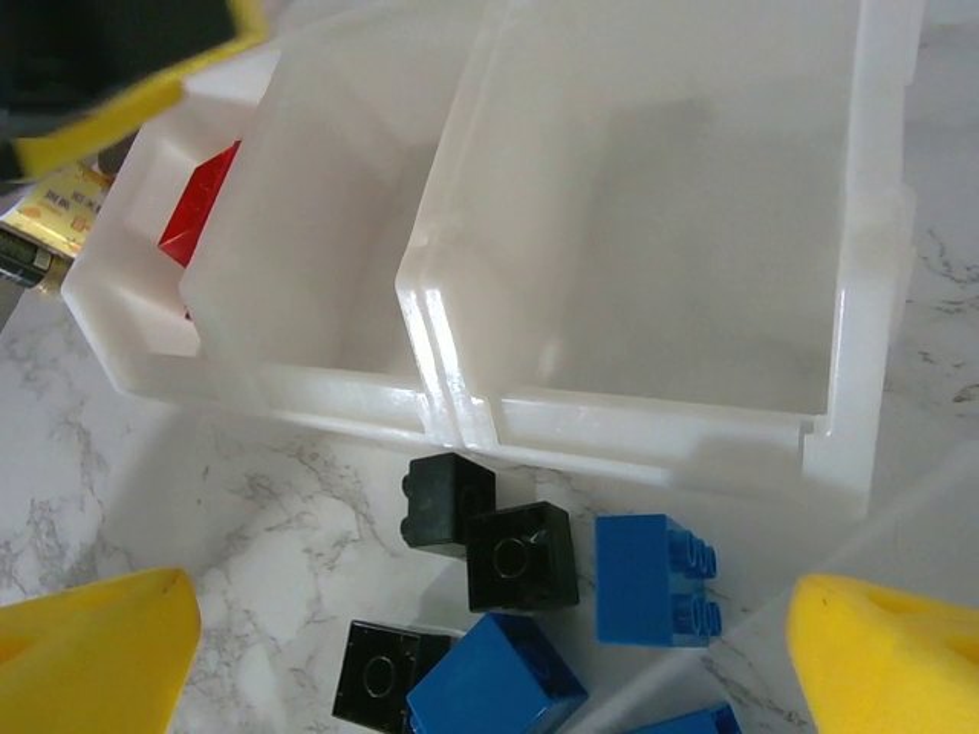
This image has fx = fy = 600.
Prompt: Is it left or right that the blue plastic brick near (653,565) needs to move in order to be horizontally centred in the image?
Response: Left

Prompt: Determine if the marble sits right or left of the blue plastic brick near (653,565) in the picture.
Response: Left

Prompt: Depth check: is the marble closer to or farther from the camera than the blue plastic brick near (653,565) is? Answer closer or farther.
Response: Farther

